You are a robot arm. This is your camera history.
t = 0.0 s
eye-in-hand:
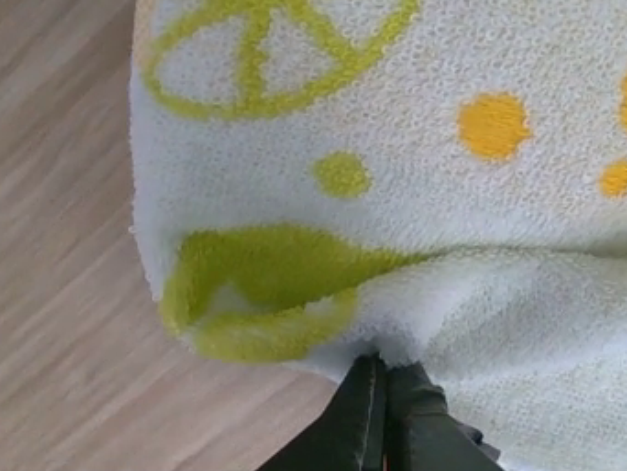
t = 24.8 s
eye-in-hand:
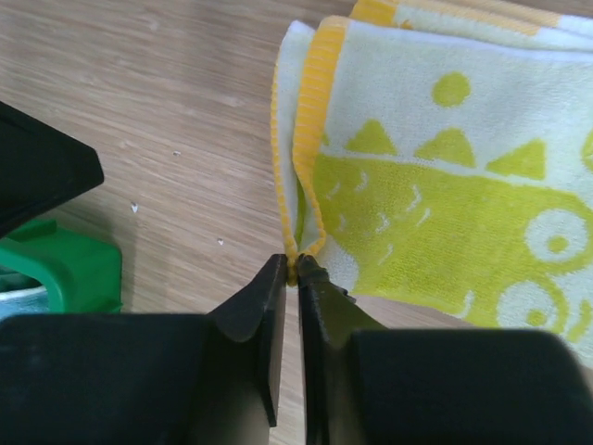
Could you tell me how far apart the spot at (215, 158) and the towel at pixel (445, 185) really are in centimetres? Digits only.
12.8
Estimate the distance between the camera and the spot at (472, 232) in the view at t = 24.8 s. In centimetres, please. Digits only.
16.0
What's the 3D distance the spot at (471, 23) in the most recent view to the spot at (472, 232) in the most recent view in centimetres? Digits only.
8.7
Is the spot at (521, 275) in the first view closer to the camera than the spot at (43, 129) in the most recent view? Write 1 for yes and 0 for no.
0
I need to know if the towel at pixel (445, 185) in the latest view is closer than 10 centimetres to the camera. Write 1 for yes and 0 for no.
0
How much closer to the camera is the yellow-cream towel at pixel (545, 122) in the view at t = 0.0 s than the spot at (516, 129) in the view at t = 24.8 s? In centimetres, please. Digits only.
2.0
